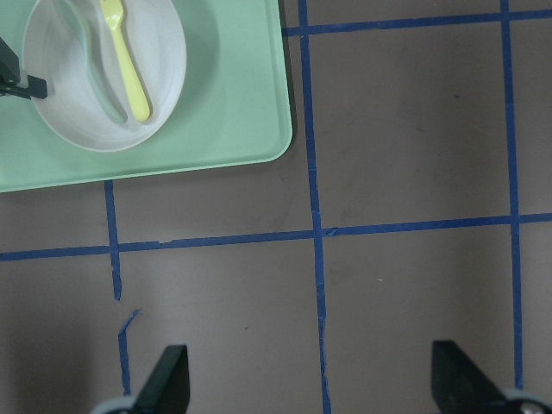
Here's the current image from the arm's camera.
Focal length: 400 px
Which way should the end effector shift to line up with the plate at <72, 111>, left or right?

Pretty sure it's left.

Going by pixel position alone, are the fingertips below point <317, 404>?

No.

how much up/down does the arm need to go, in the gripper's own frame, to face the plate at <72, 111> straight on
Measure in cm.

Roughly 13.8 centimeters up.

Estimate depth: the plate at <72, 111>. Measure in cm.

The plate at <72, 111> sits about 46.9 centimeters away.

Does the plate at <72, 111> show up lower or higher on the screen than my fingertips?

In the photo, the plate at <72, 111> appears higher than the fingertips.

